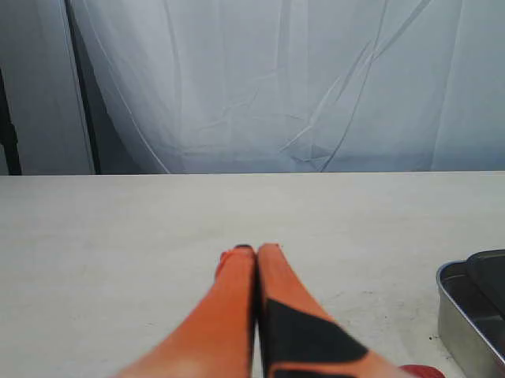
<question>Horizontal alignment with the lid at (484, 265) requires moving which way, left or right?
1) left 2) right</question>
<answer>2</answer>
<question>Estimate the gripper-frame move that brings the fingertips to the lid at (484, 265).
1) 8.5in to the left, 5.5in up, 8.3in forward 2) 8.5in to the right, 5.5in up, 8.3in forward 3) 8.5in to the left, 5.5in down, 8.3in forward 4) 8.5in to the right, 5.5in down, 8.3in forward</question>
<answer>4</answer>
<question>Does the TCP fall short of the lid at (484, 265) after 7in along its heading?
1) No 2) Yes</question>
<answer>2</answer>
